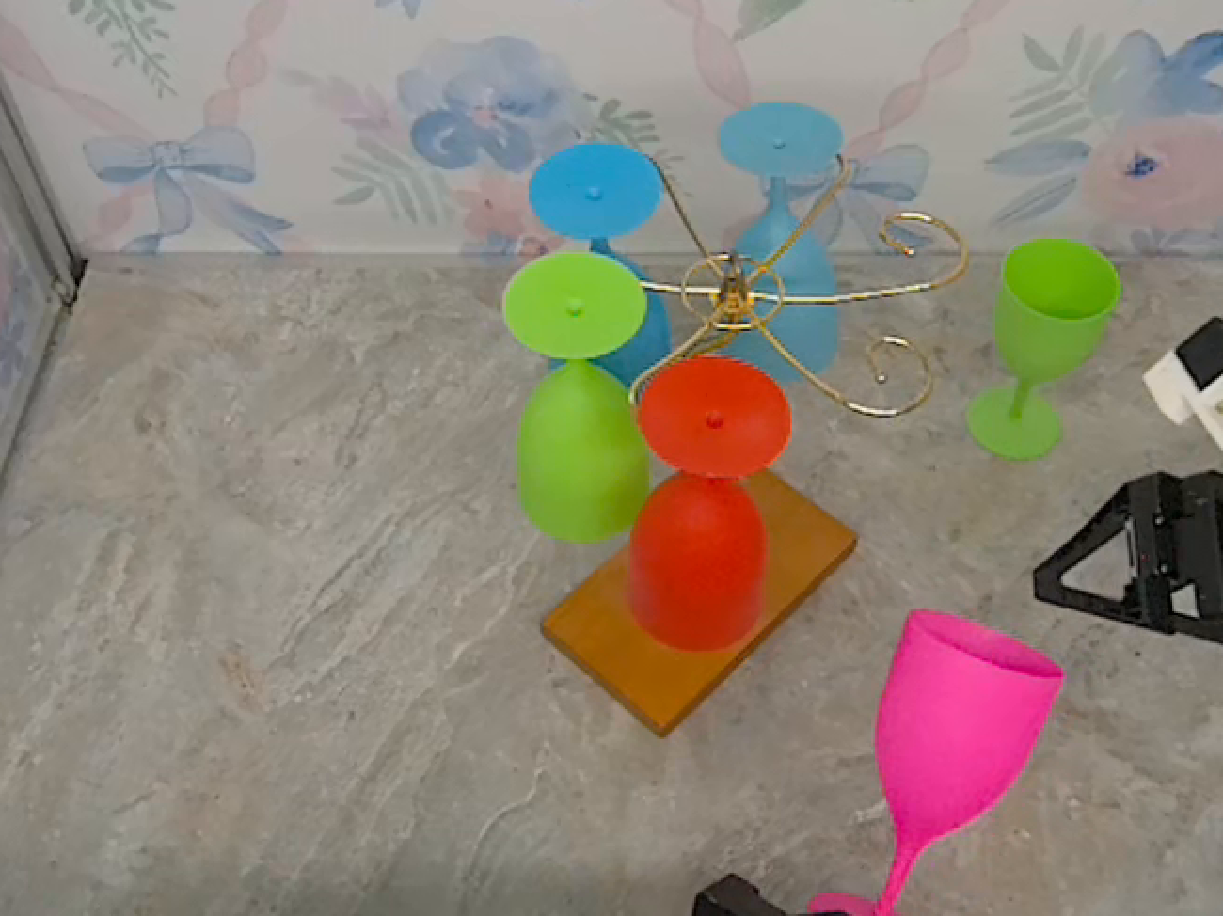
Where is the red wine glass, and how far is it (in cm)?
(704, 424), 69.3 cm
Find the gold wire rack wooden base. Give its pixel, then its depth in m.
(755, 284), 0.783 m
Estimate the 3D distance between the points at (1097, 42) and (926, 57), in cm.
13.2
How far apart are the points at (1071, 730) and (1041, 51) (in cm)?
52.7
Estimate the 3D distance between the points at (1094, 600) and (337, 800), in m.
0.532
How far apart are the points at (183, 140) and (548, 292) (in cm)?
57.5
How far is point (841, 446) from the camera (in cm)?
111.9
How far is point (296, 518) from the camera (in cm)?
106.8
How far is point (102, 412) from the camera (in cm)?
113.5
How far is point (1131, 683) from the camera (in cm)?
98.3
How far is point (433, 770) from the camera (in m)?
0.936
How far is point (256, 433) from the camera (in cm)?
112.1
